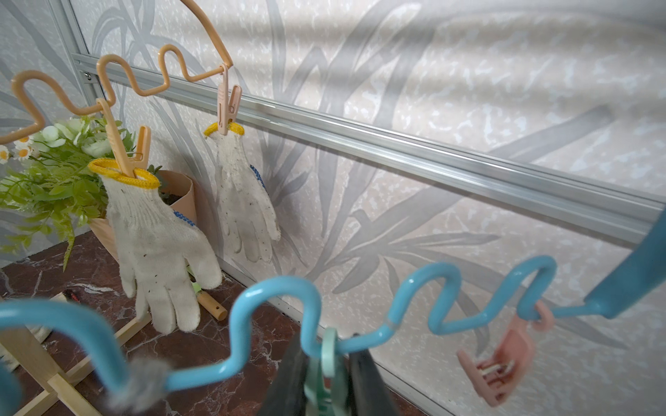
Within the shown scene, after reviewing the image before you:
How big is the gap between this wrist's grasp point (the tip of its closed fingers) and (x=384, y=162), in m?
0.203

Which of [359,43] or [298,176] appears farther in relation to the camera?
[298,176]

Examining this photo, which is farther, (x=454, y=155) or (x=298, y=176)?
(x=298, y=176)

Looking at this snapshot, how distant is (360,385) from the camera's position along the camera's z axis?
6.7 centimetres

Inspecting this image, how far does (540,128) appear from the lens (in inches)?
8.30

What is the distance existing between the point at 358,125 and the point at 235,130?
159 mm

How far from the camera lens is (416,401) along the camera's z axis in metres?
0.406

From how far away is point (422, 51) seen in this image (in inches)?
9.19

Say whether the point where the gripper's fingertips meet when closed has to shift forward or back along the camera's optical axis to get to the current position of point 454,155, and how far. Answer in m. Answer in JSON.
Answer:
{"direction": "forward", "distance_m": 0.125}

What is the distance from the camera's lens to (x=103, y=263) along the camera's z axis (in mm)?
569

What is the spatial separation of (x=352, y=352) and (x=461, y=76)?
0.251 metres

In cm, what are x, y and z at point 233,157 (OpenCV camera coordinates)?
(-12.3, -6.4, 31.5)

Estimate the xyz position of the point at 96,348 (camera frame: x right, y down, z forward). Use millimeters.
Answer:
(-55, 31, 56)

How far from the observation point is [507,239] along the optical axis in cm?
26.2

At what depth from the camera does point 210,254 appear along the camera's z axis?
29.3 centimetres

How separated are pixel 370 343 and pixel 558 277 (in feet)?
0.967

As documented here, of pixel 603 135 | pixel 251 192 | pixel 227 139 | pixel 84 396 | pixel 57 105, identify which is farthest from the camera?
pixel 57 105

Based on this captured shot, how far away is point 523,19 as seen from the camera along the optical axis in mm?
190

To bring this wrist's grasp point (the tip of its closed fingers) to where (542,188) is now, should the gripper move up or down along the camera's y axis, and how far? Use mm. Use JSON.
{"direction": "up", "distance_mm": 67}

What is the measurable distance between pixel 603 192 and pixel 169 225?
0.396m

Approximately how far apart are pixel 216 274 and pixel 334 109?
253 mm

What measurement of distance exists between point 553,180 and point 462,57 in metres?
0.128

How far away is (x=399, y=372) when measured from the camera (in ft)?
1.450

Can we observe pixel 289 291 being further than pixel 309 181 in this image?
No

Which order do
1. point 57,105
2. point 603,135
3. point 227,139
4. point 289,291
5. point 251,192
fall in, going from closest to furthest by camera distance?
point 289,291
point 603,135
point 227,139
point 251,192
point 57,105

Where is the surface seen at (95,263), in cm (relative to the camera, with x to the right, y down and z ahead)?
(-55.5, 12.3, 56.4)

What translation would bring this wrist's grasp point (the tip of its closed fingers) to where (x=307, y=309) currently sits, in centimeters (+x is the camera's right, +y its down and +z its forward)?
(-0.5, -2.6, -3.3)
